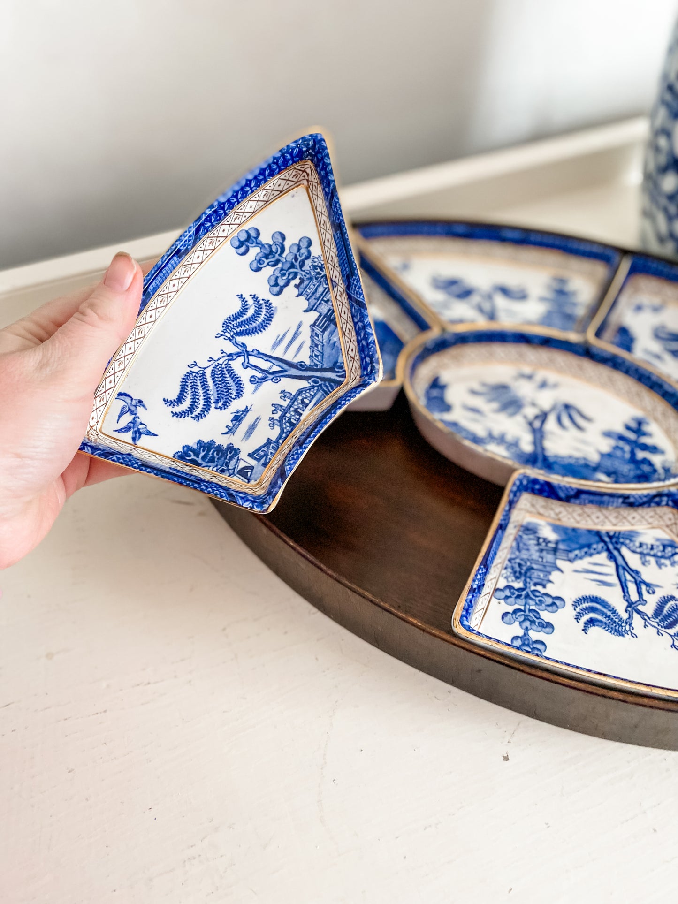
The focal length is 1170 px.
What's the depth to the fan-shaped porcelain dish at [241, 338]? Reply in plain English. 553mm from the camera.
